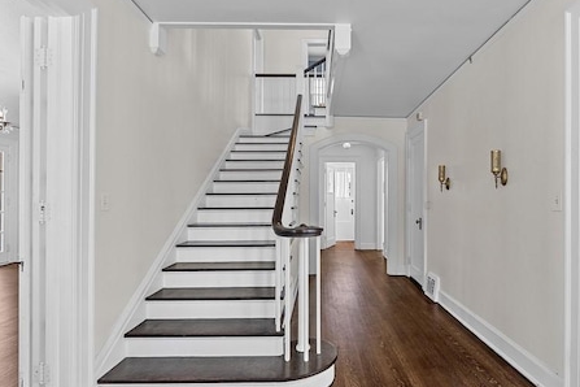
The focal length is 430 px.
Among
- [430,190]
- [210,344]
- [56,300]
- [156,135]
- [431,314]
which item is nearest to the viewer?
[56,300]

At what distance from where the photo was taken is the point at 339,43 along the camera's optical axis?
3096 mm

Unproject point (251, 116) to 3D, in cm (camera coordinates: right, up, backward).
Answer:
(-64, 130, -726)

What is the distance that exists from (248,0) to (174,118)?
1.40 metres

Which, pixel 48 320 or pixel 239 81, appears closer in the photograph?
pixel 48 320

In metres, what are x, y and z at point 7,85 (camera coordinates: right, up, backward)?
(-3.70, 1.42, -5.88)

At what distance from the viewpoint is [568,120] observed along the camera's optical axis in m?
2.25

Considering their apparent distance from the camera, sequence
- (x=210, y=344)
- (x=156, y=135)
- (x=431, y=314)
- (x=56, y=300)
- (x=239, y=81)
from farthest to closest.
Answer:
(x=239, y=81), (x=431, y=314), (x=156, y=135), (x=210, y=344), (x=56, y=300)

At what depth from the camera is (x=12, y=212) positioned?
27.6 ft

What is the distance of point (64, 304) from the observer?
2325 mm

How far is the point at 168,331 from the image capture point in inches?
113

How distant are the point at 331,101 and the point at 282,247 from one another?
116 inches

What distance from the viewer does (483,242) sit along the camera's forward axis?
11.6 ft

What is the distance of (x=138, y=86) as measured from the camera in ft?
10.1

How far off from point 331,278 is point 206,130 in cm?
292

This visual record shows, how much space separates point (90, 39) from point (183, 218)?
1.97 metres

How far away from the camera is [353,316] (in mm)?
4240

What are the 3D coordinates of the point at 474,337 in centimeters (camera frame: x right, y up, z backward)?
(160, -124, -357)

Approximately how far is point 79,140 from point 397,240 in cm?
507

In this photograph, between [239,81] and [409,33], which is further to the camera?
[239,81]

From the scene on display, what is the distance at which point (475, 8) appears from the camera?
110 inches

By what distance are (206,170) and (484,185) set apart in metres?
2.93

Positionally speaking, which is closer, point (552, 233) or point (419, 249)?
point (552, 233)
